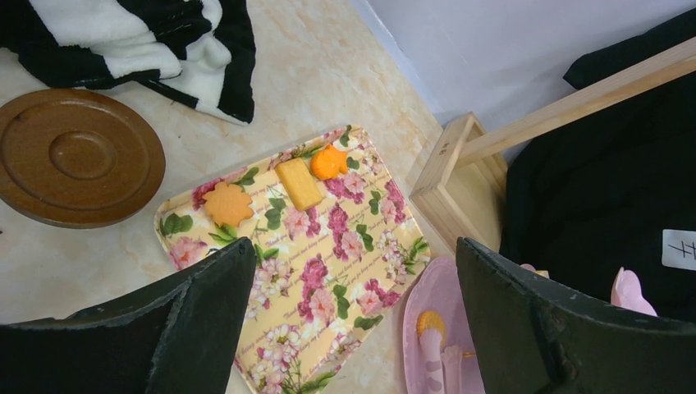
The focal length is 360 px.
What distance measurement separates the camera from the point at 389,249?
18.03 inches

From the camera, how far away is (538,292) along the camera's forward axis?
0.282ft

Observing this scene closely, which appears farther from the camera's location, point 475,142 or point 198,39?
point 475,142

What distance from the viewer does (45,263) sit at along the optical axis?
0.778 ft

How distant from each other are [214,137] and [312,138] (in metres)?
0.124

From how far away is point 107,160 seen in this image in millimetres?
275

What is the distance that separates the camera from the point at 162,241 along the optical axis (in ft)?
0.911

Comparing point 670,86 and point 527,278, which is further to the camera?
point 670,86

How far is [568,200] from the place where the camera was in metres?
0.598

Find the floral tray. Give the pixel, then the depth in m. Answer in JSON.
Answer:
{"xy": [328, 270], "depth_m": 0.383}

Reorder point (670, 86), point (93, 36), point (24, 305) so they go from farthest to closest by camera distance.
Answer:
point (670, 86)
point (93, 36)
point (24, 305)

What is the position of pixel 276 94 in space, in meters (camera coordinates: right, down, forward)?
(-0.092, -0.122, 0.421)

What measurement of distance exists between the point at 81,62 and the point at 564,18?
23.76 inches

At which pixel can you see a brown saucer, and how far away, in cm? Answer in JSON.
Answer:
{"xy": [75, 156], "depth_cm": 26.3}

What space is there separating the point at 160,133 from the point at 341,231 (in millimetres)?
210

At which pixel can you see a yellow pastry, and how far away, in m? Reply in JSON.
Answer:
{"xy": [429, 322], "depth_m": 0.457}

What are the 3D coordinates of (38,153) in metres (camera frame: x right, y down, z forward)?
(-0.222, -0.031, 0.247)

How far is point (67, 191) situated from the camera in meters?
0.251

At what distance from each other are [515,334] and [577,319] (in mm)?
28

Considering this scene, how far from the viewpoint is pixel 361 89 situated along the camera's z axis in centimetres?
53.9
